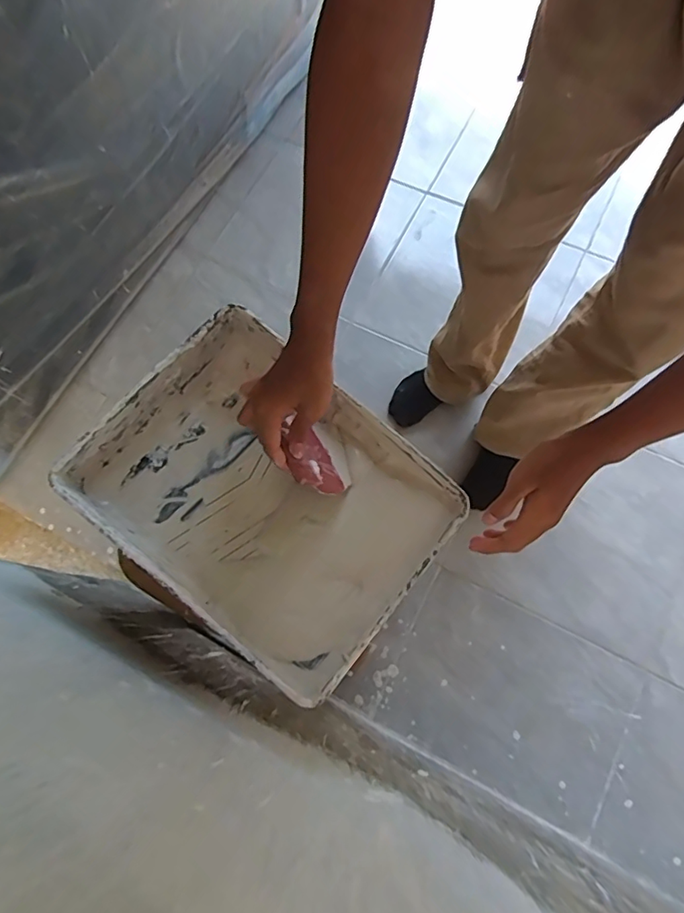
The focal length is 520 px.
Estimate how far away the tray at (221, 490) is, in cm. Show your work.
Edge pixels: (128, 392), (394, 612)
True size ≈ 37.1 cm
Size in the image = √((394 − 128)² + (612 − 392)²) = 345 px
Depth = focal length × true size / size in the image = 520 × 37.1 / 345 = 55.9 cm
